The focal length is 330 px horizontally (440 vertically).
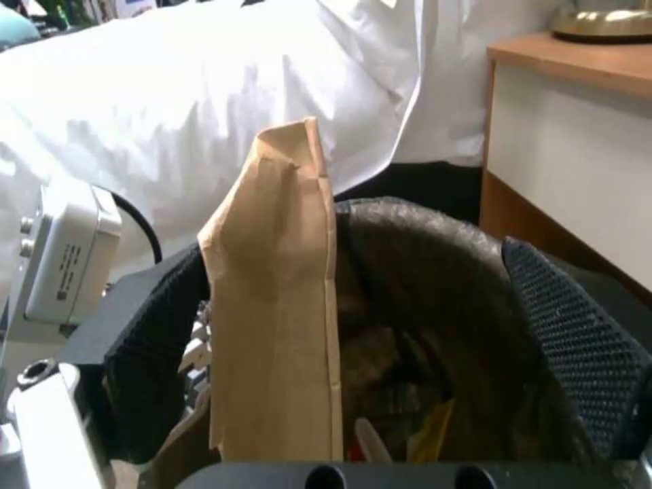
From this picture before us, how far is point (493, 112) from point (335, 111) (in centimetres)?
27.0

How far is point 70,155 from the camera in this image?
0.493 m

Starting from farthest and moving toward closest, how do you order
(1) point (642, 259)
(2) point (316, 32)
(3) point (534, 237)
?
(3) point (534, 237)
(2) point (316, 32)
(1) point (642, 259)

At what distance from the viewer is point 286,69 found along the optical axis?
46.8 centimetres

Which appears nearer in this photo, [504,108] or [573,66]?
[573,66]

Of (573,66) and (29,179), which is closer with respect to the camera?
(573,66)

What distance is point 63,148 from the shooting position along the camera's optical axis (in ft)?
1.613

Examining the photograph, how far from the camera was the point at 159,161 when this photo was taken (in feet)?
1.624

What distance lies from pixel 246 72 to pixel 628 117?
45.3 centimetres

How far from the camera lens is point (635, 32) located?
37.2 cm

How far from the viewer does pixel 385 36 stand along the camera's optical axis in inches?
16.62

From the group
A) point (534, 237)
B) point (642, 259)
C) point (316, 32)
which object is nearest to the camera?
point (642, 259)

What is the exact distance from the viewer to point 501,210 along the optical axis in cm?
61.9

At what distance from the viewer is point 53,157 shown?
494 mm

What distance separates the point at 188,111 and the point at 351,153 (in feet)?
0.802

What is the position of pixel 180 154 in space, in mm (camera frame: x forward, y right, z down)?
(494, -219, -101)

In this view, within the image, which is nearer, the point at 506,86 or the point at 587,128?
the point at 587,128

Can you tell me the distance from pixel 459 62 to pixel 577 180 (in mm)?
218

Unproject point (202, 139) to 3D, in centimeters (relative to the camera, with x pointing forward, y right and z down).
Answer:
(48.9, -18.4, -11.7)

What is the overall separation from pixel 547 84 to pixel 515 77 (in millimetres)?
61

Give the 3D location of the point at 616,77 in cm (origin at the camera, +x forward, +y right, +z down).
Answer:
(32.2, 28.7, -12.4)

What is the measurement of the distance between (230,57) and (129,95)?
0.517ft

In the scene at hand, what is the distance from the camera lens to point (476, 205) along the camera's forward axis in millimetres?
646
